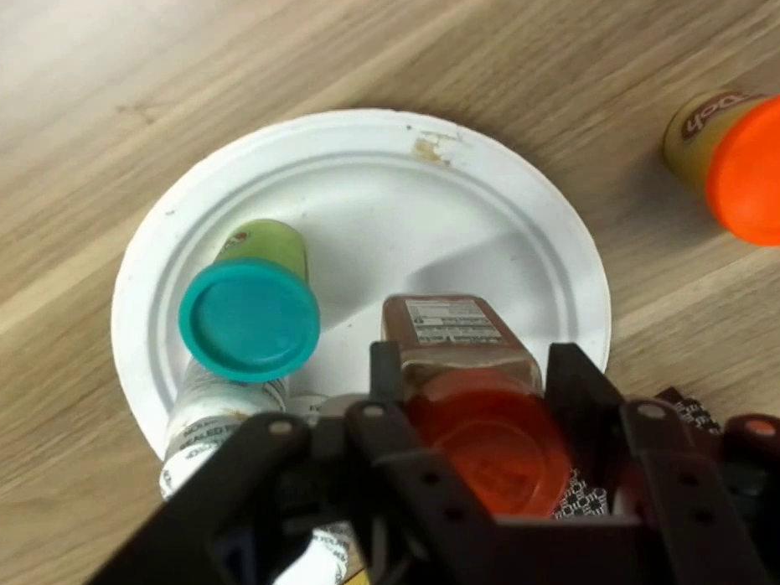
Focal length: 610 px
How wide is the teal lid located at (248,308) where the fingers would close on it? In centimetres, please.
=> approximately 4.9 centimetres
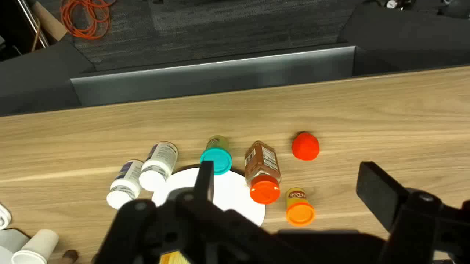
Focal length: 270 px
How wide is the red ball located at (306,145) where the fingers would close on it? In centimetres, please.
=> approximately 4.4 centimetres
